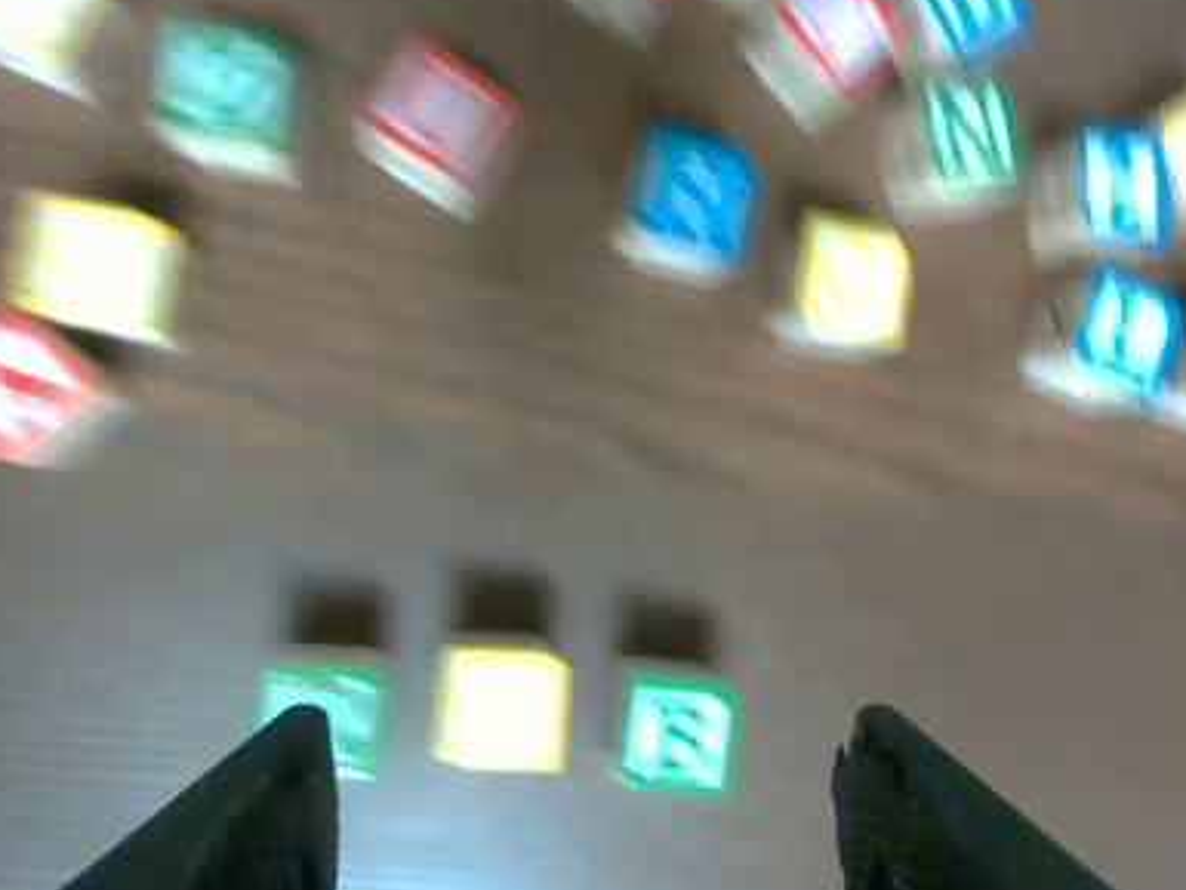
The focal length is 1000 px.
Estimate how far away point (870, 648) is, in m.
0.31
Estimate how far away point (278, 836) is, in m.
0.08
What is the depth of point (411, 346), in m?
0.30
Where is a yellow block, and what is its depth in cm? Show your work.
Position in the image: (500, 685)
Endpoints: (499, 772), (506, 649)
Size in the image = √((506 − 499)² + (772 − 649)²) = 123 px
True size ≈ 3.2 cm
Depth = focal length × true size ÷ size in the image = 1000 × 3.2 ÷ 123 = 26.0 cm
